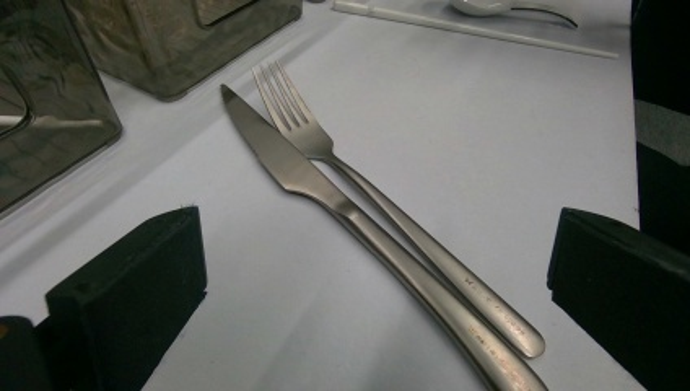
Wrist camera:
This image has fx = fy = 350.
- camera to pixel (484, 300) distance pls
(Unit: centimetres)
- 14.9 centimetres
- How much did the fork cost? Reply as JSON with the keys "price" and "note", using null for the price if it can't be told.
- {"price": null, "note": "The photo doesn't show what the fork cost."}
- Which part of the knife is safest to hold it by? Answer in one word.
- Handle
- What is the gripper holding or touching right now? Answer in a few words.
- Nothing, its jaws are open.
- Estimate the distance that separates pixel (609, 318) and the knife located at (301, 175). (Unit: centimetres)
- 14.0 centimetres
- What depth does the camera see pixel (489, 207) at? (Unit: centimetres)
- 18.4 centimetres
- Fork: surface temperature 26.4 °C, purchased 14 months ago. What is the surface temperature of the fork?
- The fork's surface temperature is 26.4 °C.
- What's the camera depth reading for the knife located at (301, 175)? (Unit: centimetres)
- 18.2 centimetres
